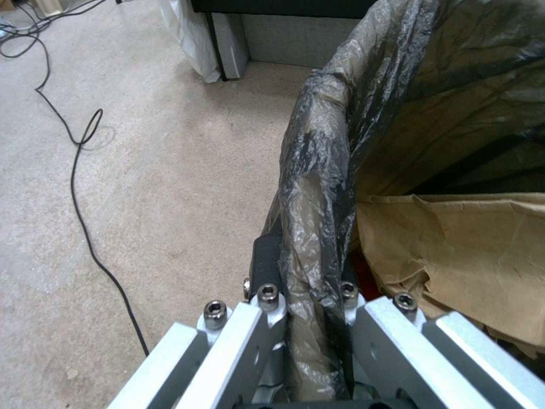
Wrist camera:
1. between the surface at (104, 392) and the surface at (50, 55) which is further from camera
the surface at (50, 55)
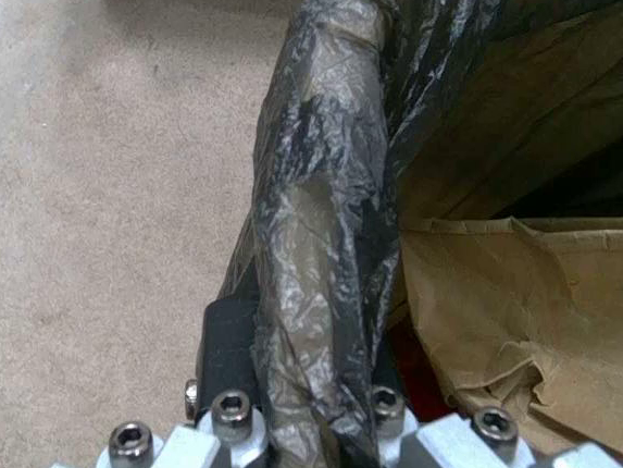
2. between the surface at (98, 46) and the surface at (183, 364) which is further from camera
the surface at (98, 46)
